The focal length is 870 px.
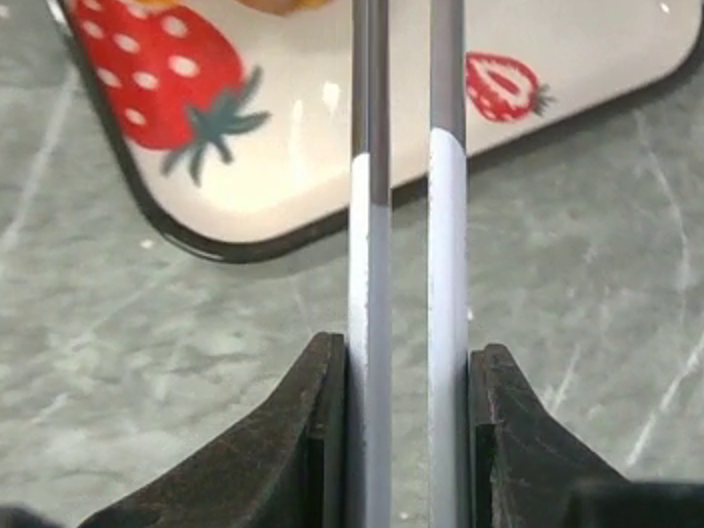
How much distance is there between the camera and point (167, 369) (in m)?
0.356

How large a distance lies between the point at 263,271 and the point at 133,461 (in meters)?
0.090

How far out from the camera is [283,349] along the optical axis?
0.361 m

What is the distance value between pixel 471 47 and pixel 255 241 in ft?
0.412

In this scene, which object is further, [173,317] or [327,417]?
[173,317]

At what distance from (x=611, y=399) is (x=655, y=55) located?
155 millimetres

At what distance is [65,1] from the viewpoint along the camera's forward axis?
0.345 metres

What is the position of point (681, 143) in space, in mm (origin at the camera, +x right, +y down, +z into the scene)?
(151, -56, 384)

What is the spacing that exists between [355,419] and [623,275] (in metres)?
0.273

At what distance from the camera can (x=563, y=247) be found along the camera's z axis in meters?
0.375

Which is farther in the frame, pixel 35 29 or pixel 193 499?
pixel 35 29

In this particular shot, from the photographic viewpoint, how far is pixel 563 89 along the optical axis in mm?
374

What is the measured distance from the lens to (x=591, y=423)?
37.1 centimetres

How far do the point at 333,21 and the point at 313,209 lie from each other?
0.264 ft

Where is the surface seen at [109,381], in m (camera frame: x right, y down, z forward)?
(-0.094, 0.046, 0.354)

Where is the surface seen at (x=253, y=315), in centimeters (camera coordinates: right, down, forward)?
(-3.9, 2.1, 36.0)

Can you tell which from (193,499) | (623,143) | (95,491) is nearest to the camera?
(193,499)

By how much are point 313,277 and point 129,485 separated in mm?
108

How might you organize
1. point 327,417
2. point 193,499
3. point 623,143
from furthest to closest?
point 623,143 > point 327,417 > point 193,499

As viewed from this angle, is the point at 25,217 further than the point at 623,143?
No

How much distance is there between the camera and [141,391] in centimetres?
35.5

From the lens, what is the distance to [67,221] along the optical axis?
356mm

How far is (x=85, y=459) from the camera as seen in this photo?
0.351 meters
